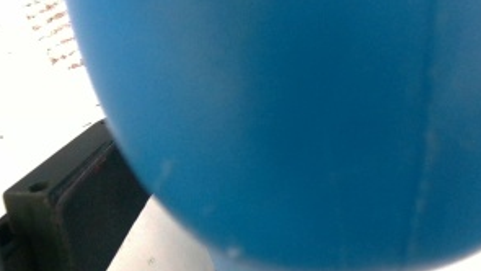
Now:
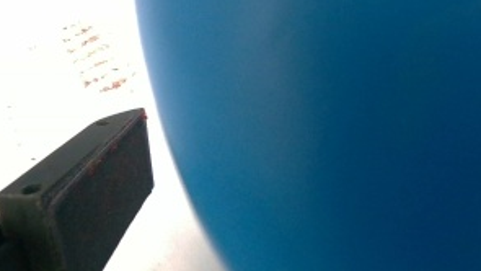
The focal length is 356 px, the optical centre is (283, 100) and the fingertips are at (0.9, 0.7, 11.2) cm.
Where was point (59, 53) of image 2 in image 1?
[23, 30]
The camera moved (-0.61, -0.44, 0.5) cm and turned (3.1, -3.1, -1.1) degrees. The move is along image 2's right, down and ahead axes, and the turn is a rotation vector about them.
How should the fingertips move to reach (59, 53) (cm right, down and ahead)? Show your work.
Same point in image 1: (23, 30)
Lens distortion: small
Without the rotation = (23, 30) rotated by (-3.1, 3.1, 1.1) degrees = (55, 47)
Disparity in y = 47 − 53 = -6 px, too small to triangulate
Depth by eye ≈ 22.6 cm
Right of the camera = (x − centre x) × depth / focal length = (59 − 283) × 22.6 / 356 = -14.2 cm
Down from the camera = (y − centre y) × depth / focal length = (53 − 100) × 22.6 / 356 = -3.0 cm
From the fingertips = (right, down, depth) − fingertips = (-14.2, -3.0, 22.6) − (0.9, 0.7, 11.2) = (-15.1, -3.7, 11.4) cm
If I closed now, would that point be between the fingertips? no
